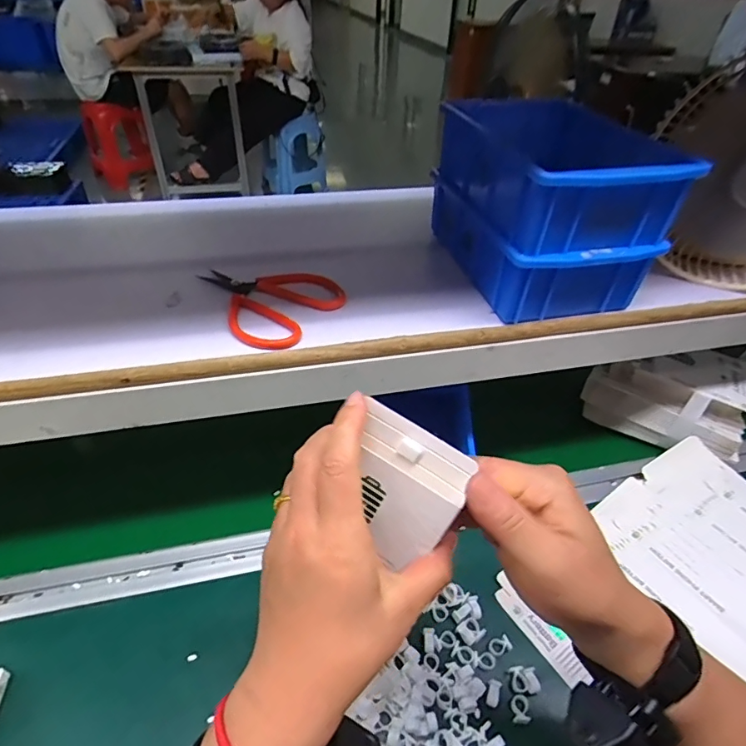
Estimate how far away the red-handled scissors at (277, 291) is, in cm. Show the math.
Edges: (201, 279), (337, 283)
Actual size across the line of sight ≈ 11.4 cm
Size in the image = √((337 − 201)² + (283 − 279)²) = 136 px
Focal length ≈ 480 px
Depth = focal length × actual size / size in the image = 480 × 11.4 / 136 = 40.2 cm
